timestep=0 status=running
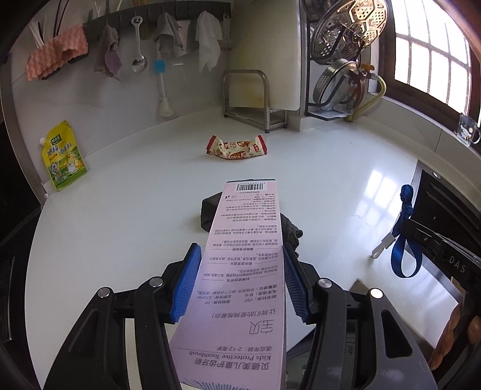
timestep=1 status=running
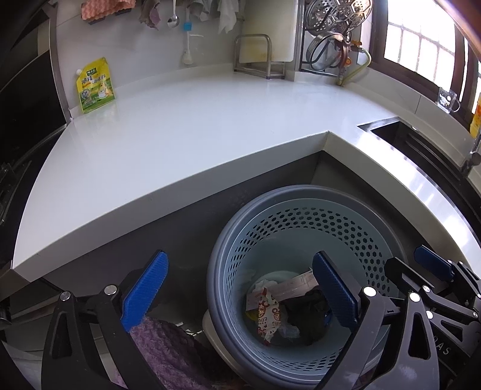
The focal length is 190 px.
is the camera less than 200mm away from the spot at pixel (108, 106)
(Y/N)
N

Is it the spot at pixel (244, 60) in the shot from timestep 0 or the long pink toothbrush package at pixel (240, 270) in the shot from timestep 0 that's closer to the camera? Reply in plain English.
Of the spot at pixel (244, 60) in the shot from timestep 0 and the long pink toothbrush package at pixel (240, 270) in the shot from timestep 0, the camera is closer to the long pink toothbrush package at pixel (240, 270) in the shot from timestep 0.

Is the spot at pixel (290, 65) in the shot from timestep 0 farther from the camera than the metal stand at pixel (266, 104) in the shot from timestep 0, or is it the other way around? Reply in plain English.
Of the spot at pixel (290, 65) in the shot from timestep 0 and the metal stand at pixel (266, 104) in the shot from timestep 0, the one with the larger depth is the metal stand at pixel (266, 104) in the shot from timestep 0.

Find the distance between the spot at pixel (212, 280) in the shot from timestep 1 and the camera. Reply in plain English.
The distance between the lens and the spot at pixel (212, 280) in the shot from timestep 1 is 170mm.

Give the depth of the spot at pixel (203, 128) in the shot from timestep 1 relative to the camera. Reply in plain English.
The picture puts the spot at pixel (203, 128) in the shot from timestep 1 at a depth of 238mm.

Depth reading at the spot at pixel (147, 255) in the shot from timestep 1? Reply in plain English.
The distance between the lens and the spot at pixel (147, 255) in the shot from timestep 1 is 200mm.

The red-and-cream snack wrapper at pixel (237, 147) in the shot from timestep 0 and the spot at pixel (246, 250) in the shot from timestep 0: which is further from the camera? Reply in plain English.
Ranking the red-and-cream snack wrapper at pixel (237, 147) in the shot from timestep 0 and the spot at pixel (246, 250) in the shot from timestep 0 by depth, the farther comes out as the red-and-cream snack wrapper at pixel (237, 147) in the shot from timestep 0.

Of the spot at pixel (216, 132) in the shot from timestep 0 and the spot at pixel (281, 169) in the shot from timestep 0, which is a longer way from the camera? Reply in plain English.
Comparing how far the spot at pixel (216, 132) in the shot from timestep 0 and the spot at pixel (281, 169) in the shot from timestep 0 are from the camera, the farther is the spot at pixel (216, 132) in the shot from timestep 0.

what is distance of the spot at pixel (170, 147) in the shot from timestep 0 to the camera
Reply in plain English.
The spot at pixel (170, 147) in the shot from timestep 0 has a depth from the camera of 439mm.

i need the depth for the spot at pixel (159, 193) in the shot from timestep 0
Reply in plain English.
The depth of the spot at pixel (159, 193) in the shot from timestep 0 is 296mm.

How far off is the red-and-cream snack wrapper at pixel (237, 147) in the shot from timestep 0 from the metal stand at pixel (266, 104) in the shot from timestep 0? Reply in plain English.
The real-world distance between the metal stand at pixel (266, 104) in the shot from timestep 0 and the red-and-cream snack wrapper at pixel (237, 147) in the shot from timestep 0 is approximately 155mm.

